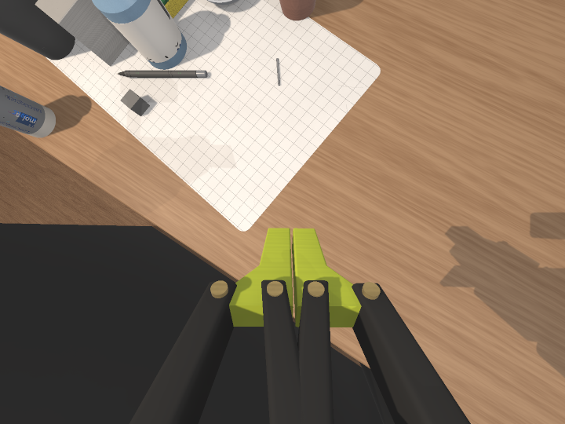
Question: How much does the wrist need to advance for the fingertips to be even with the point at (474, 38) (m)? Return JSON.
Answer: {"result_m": 0.313}

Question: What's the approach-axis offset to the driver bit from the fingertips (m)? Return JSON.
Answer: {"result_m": 0.313}

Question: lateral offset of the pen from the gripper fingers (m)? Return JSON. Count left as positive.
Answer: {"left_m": 0.175}

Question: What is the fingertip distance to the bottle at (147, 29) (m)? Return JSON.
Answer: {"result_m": 0.347}

